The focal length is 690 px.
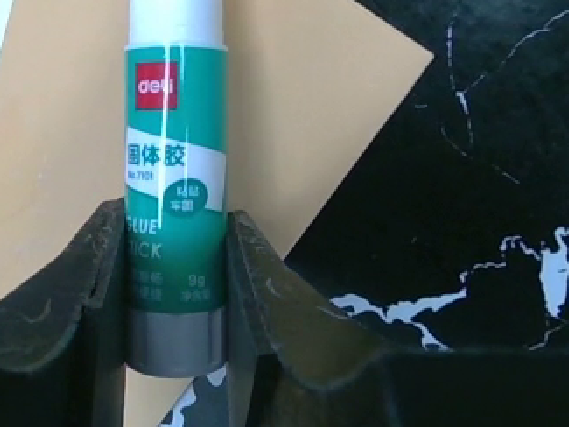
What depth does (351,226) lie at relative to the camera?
14.4cm

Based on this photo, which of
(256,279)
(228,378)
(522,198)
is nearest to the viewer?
(256,279)

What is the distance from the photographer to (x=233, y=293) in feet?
0.39

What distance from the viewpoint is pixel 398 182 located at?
0.14m

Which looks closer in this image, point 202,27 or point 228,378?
point 202,27

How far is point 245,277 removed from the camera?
4.27 inches

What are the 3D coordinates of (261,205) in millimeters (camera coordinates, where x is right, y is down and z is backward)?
(-5, -2, -150)

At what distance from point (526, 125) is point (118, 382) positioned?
3.34 inches

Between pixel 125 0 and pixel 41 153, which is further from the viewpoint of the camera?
pixel 41 153

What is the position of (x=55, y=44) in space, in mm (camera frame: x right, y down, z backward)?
(-56, -41, -159)

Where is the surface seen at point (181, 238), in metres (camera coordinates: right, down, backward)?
(-0.019, 0.004, -0.121)

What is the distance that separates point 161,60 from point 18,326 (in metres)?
0.06

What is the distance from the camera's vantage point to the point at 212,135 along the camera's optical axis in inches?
4.84

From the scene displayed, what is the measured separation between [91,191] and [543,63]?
0.10 m

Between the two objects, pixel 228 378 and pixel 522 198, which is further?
pixel 228 378

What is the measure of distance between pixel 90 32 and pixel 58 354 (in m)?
0.10

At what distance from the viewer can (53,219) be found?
0.574ft

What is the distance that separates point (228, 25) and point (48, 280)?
6.8 cm

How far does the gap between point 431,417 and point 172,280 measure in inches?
3.52

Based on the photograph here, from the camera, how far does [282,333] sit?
8.7 cm

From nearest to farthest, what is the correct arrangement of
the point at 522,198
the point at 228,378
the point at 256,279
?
the point at 256,279 < the point at 522,198 < the point at 228,378

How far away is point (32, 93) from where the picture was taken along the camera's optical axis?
0.17 metres

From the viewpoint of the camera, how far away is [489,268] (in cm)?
13.5
